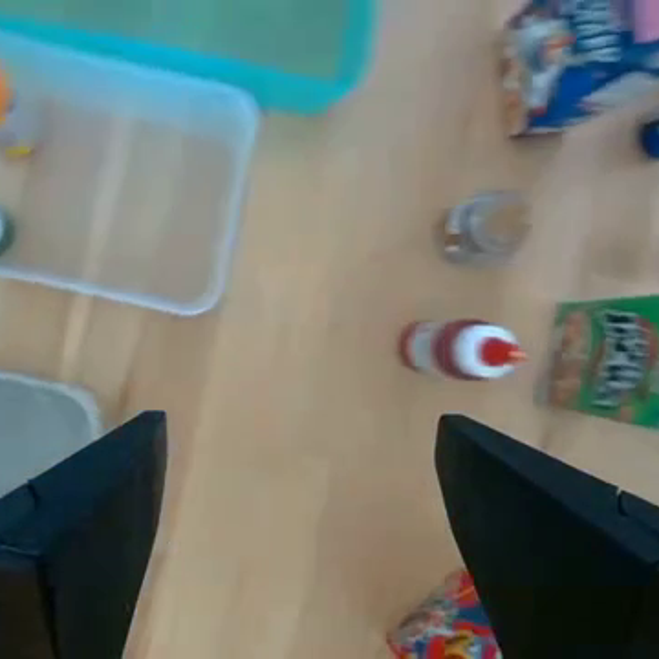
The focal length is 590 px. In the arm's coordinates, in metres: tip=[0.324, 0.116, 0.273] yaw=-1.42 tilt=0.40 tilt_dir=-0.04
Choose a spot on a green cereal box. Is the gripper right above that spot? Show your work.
Green cereal box: pixel (656, 363)
Spot straight below the gripper: (230, 382)
Offset right in the picture ~ 0.218 m
Offset up in the picture ~ 0.011 m
Picture right, in the arm's axes = (cos(yaw), sin(yaw)) = (cos(-1.42), sin(-1.42)) = (0.150, -0.989)
Picture up, in the arm's axes = (-sin(yaw), cos(yaw)) = (0.989, 0.150)
Move = offset right * picture right + offset up * picture up = 0.218 * (0.150, -0.989) + 0.011 * (0.989, 0.150) = (0.044, -0.214) m
Goal = tip + move = (0.324, 0.116) + (0.044, -0.214) = (0.368, -0.098) m
Distance to move = sqrt(0.044**2 + (-0.214)**2) = 0.218 m
Lined up (within 0.02 m)? 0.218 >= 0.02, so no
